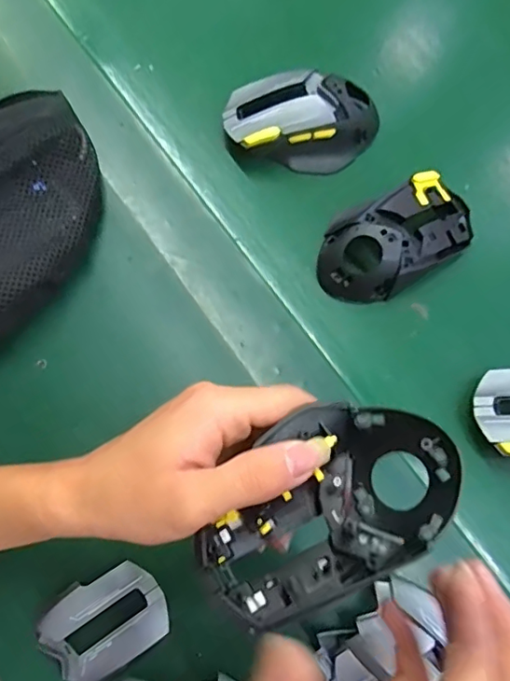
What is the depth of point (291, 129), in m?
0.39
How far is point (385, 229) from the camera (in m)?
0.37
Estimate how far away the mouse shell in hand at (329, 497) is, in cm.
24.2
